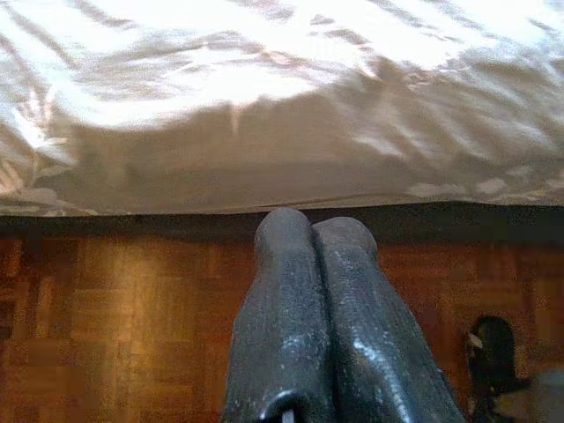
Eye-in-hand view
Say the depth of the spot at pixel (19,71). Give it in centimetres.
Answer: 32.1 cm
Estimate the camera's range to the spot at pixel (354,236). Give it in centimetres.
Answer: 8.4 cm
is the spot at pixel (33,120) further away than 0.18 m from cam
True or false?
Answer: true
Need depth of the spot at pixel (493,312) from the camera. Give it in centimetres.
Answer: 68.5 cm
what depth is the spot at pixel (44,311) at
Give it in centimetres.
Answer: 75.6 cm
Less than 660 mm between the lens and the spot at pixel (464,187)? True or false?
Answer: true
